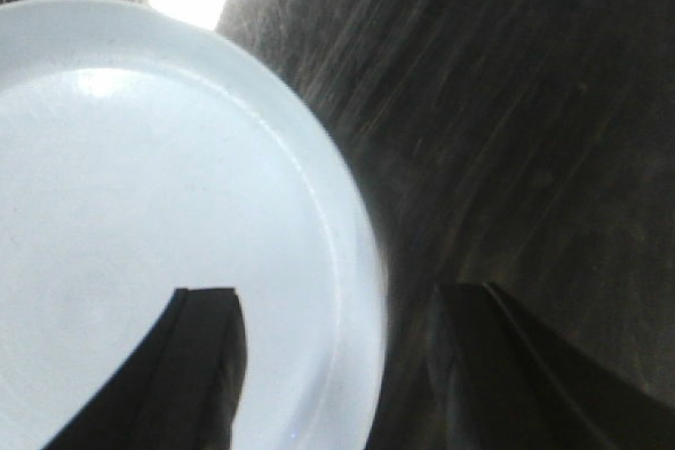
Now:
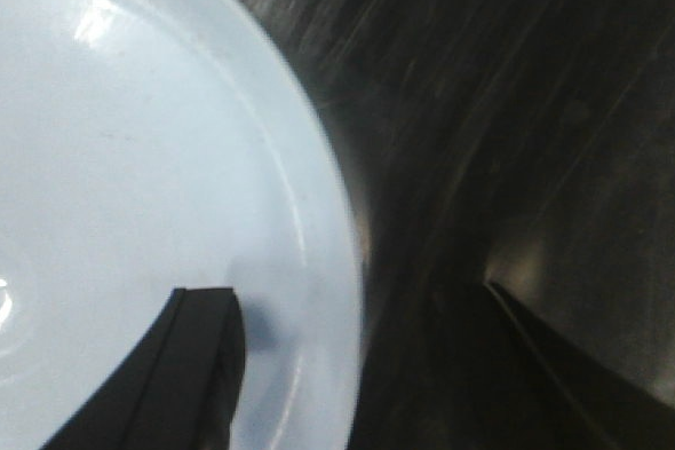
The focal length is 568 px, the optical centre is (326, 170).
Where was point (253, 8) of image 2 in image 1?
[303, 97]
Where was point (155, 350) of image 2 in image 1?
on the gripper
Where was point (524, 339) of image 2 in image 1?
on the gripper
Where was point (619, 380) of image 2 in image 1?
on the gripper
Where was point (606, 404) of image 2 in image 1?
on the gripper
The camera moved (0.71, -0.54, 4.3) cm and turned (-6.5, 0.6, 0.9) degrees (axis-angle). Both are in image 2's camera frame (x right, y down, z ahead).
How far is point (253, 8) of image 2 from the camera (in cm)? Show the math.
Same point in image 1: (303, 97)
Lens distortion: small
Without the rotation = (303, 97) rotated by (6.5, -0.6, -0.9) degrees = (295, 31)
Disparity in x = 295 - 253 = 42 px
Pixels from centre = 295 - 326 = -31 px
Depth = (focal length * move right - pixels from centre * move ahead) / disparity = (568 * 0.71 - (-31) * 4.3) / 42 = (403.28 - (-133.3)) / 42 = 536.58 / 42 = 12.8 cm
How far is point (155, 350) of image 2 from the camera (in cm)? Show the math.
Same point in image 1: it moves with the camera, so can't triangulate
Estimated depth ~ 9.2 cm
